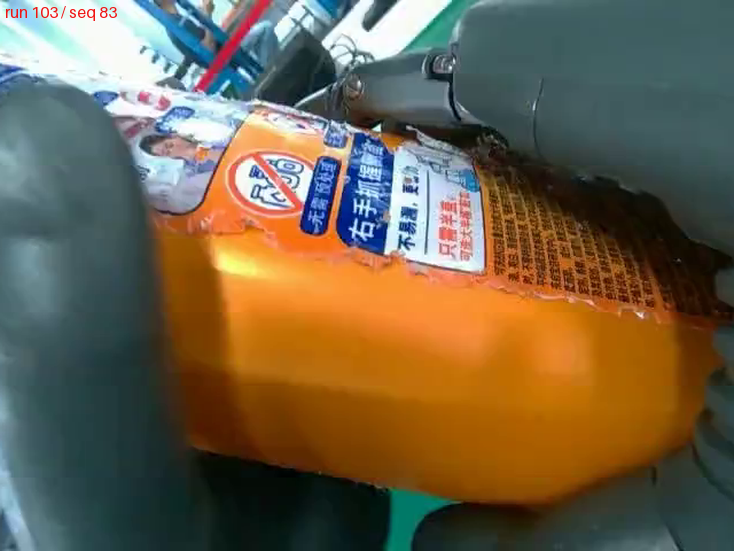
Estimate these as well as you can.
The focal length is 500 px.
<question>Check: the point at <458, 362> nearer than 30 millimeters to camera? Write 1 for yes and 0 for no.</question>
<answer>0</answer>
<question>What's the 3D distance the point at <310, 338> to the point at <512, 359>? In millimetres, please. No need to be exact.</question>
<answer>31 millimeters</answer>
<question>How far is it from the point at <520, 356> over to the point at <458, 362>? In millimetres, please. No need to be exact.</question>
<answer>10 millimeters</answer>
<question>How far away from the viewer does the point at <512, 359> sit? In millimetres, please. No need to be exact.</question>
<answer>76 millimeters</answer>
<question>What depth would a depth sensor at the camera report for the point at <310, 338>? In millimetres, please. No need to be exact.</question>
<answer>74 millimeters</answer>
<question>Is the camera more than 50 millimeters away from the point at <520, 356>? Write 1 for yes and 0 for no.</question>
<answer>1</answer>
